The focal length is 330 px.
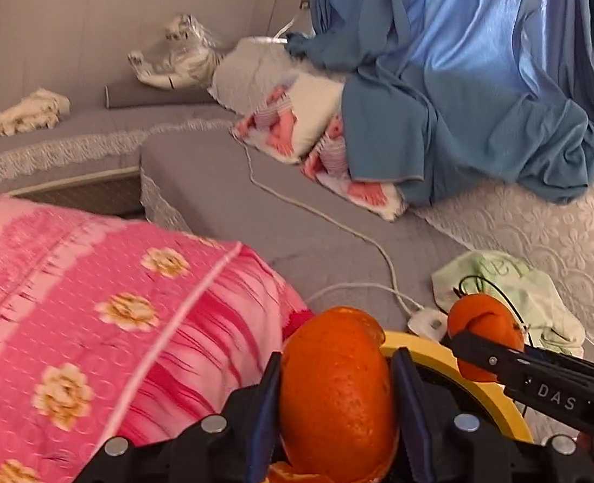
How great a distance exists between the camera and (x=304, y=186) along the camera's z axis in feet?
3.141

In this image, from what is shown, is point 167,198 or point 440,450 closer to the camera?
point 440,450

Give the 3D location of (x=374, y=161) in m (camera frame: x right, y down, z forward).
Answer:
(0.207, -0.222, 0.886)

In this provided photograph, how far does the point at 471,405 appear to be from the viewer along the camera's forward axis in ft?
0.940

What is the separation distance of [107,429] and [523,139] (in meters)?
0.965

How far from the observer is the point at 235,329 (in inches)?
11.46

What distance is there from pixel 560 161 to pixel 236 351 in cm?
83.8

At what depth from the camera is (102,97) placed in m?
1.740

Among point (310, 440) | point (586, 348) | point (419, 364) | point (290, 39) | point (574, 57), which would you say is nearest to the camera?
point (310, 440)

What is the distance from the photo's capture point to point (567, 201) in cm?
62.5

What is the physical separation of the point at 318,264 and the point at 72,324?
45.9 centimetres

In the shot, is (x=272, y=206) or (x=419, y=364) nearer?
(x=419, y=364)

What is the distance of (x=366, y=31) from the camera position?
1.080 m

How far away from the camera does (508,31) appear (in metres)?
0.810

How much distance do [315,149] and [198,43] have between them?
54.40 inches

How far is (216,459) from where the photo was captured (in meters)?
0.064

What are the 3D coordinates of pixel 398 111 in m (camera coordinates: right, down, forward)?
(0.280, -0.381, 0.879)

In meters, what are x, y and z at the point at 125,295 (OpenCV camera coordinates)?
(-0.147, 0.042, 0.256)

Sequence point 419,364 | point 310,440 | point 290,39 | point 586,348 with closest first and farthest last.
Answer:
point 310,440
point 419,364
point 586,348
point 290,39

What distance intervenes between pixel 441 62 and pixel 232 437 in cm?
122.1

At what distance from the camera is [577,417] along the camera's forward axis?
8.9 cm

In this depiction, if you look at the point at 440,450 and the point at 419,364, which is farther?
the point at 419,364

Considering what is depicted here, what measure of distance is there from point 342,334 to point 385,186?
32.55 inches
